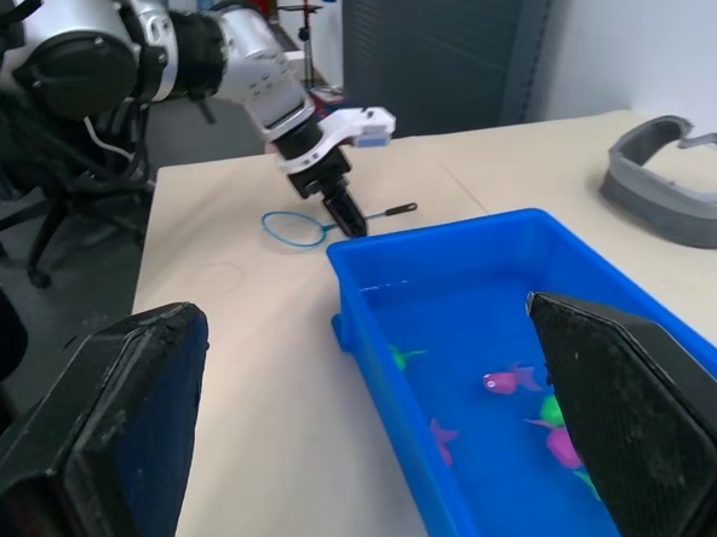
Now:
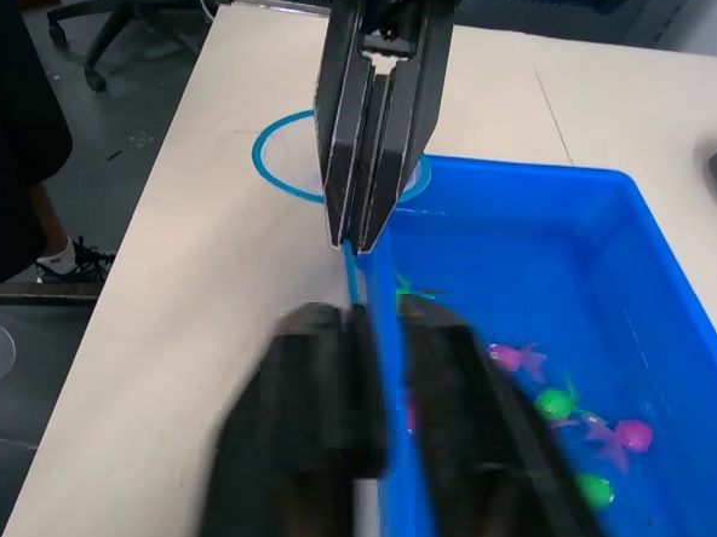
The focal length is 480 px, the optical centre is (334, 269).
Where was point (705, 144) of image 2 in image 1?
[592, 178]
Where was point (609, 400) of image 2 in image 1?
hidden
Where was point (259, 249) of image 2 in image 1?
[246, 360]
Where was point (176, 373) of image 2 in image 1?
[196, 495]
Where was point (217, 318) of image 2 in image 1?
[223, 432]
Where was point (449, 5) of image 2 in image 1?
moved
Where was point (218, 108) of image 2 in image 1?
[175, 253]
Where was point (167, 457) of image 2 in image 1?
out of view
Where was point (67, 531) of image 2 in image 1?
out of view
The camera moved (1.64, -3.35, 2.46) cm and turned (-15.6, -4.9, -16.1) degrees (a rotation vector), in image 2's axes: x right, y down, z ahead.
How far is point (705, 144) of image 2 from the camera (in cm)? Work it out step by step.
Same point in image 1: (592, 178)
Lens distortion: too large to triangulate
Estimated depth: about 51.6 cm
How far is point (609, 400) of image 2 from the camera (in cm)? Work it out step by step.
Same point in image 1: hidden, so can't triangulate
Estimated depth: about 29.8 cm
